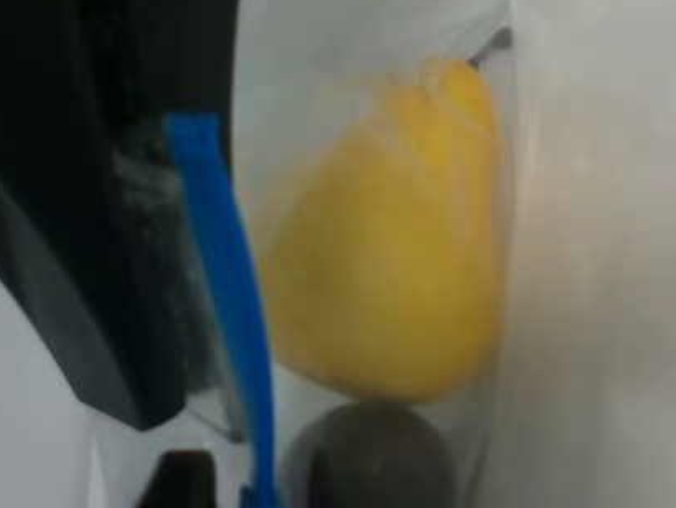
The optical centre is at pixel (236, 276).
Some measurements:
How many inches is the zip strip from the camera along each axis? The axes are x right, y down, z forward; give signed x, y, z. (0.0, 0.1, 4.4)
